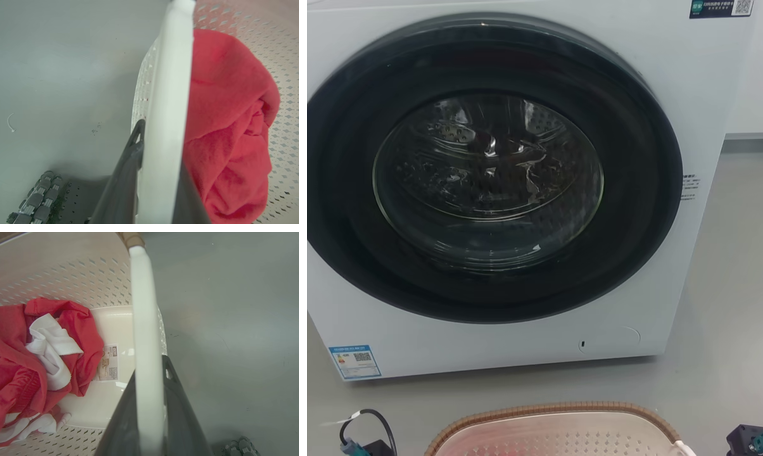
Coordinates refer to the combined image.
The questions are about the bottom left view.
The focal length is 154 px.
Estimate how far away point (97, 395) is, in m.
0.235
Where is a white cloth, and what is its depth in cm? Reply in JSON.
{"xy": [51, 346], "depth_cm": 19.0}
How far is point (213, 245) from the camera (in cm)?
33.2
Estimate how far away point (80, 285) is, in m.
0.187
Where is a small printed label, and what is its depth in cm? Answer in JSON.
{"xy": [109, 362], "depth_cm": 23.4}
